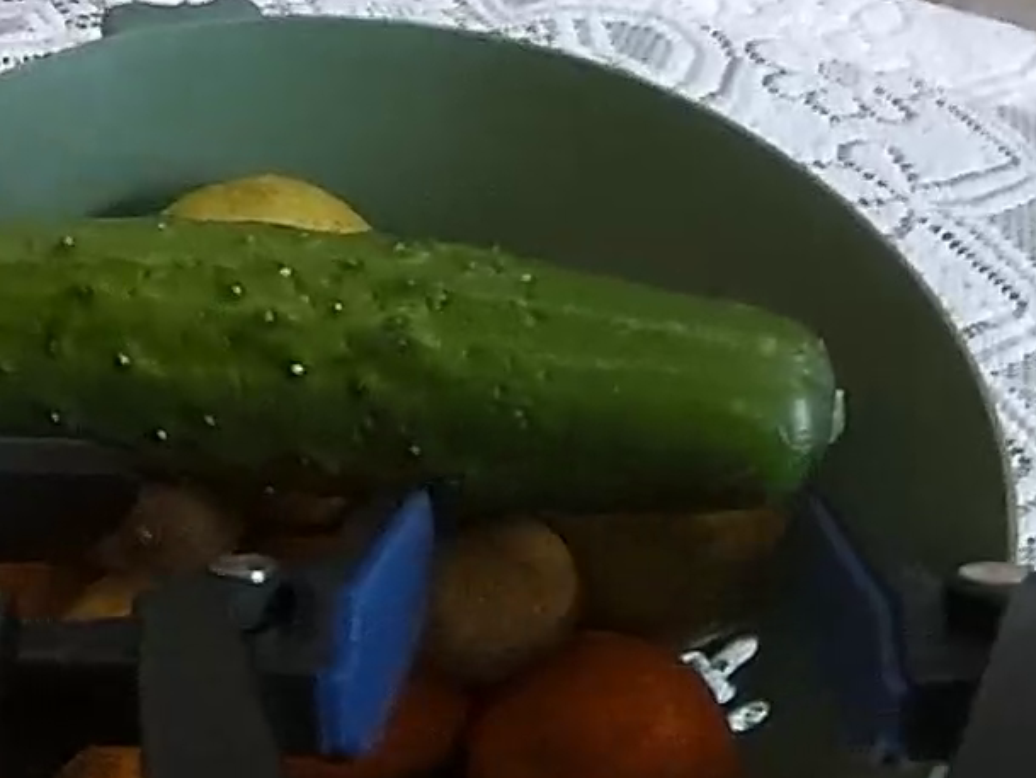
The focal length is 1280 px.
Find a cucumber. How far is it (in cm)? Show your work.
Location: (228, 351)
Opposite edges: (319, 493), (344, 235)
Apparent span = √((344 - 319)² + (493 - 235)²) = 259 px
Actual span ≈ 3.6 cm
Depth = focal length · actual span / apparent span = 1280 · 3.6 / 259 = 17.8 cm
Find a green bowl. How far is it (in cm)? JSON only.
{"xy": [455, 135], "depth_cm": 24.9}
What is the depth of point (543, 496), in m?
0.172
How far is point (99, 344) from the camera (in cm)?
16.7
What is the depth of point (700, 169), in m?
0.235
